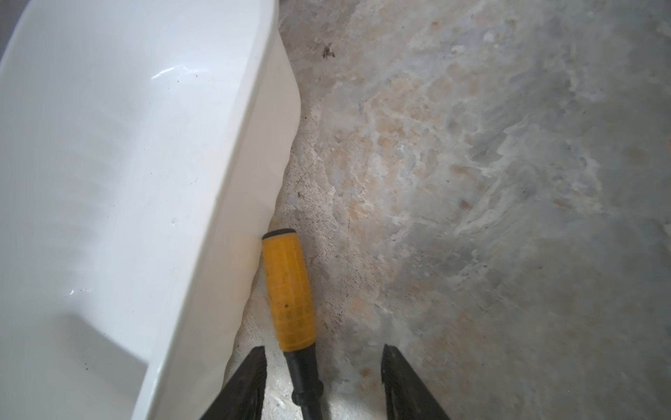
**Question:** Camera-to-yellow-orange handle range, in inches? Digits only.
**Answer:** 5

